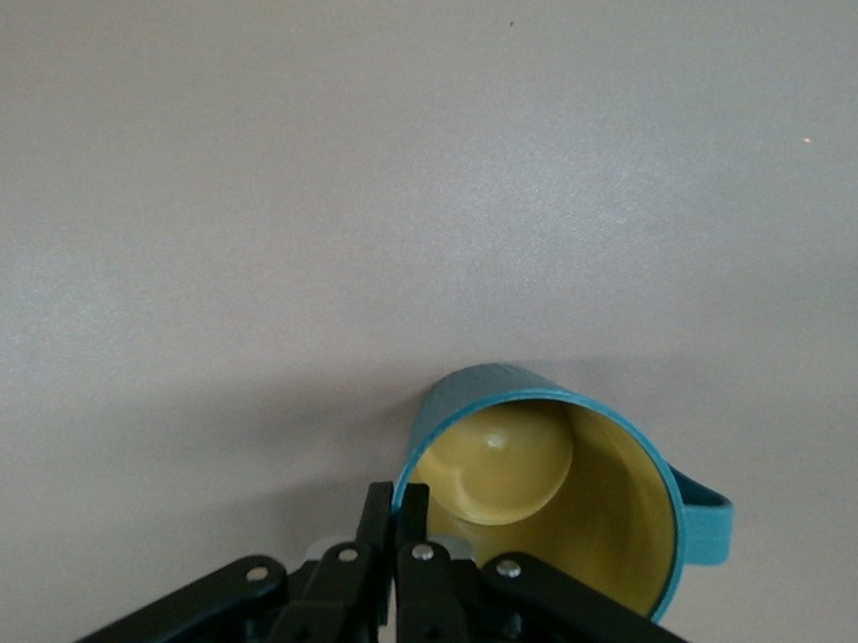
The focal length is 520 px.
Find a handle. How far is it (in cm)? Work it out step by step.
Pixel: (707, 512)
Opposite edges: (701, 485), (713, 564)
Apparent size = √((713 - 701)² + (564 - 485)²) = 80 px
True size ≈ 2.8 cm
Distance from the camera = focal length × true size / apparent size = 520 × 2.8 / 80 = 18.2 cm
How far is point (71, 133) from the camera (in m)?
0.23
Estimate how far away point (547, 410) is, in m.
0.22
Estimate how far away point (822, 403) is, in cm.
22.5
